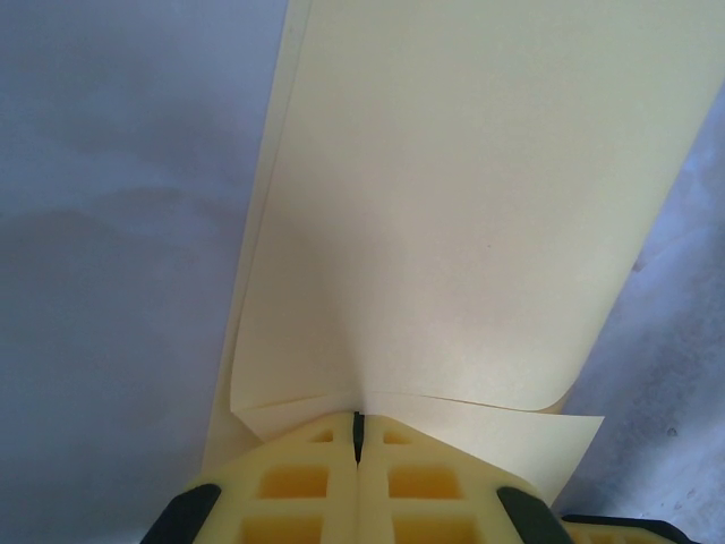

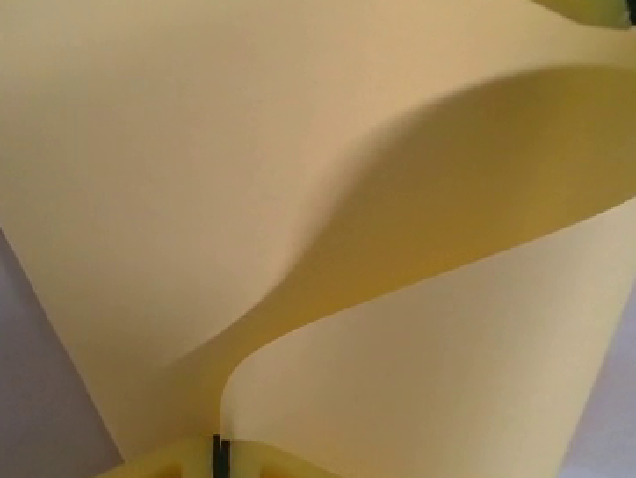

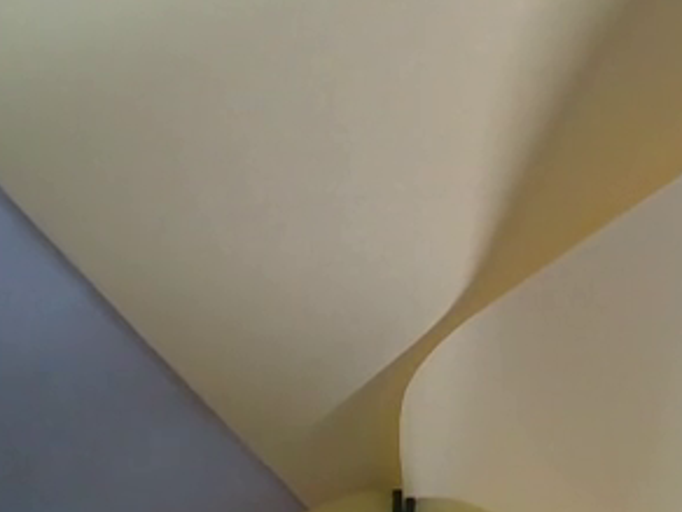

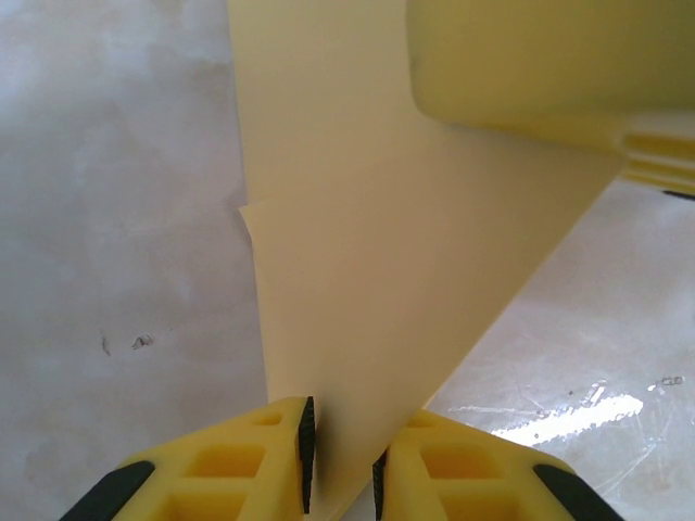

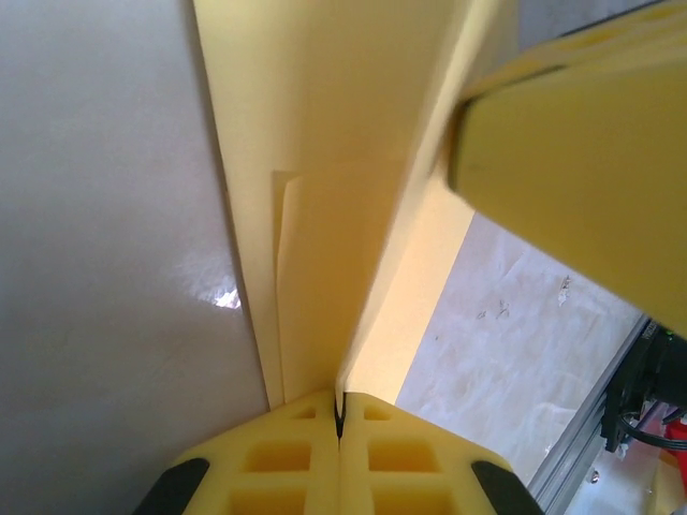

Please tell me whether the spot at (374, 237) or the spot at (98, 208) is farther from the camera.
The spot at (374, 237).

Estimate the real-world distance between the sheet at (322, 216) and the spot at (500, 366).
11.9 centimetres.

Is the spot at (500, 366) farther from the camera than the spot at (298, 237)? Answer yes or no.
Yes.

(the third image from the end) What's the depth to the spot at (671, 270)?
10.3 centimetres.

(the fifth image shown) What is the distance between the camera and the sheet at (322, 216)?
7.4 centimetres.

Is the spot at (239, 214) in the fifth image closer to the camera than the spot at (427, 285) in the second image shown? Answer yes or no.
Yes.

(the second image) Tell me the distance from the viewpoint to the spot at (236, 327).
9.5 centimetres.

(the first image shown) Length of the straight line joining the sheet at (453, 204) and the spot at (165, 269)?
5.2 centimetres.

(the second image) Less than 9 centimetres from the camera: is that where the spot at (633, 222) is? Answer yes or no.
No.

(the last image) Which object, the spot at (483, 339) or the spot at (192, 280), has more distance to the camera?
The spot at (483, 339).

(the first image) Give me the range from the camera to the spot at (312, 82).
6.4 centimetres.

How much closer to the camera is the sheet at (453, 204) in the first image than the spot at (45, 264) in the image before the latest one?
2.7 centimetres.

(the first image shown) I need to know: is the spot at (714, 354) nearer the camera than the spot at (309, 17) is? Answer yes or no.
No.

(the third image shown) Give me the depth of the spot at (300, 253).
9.1 centimetres.

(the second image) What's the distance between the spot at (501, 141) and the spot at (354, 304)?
3.3 centimetres.

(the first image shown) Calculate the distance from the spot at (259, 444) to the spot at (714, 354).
18.5 centimetres.

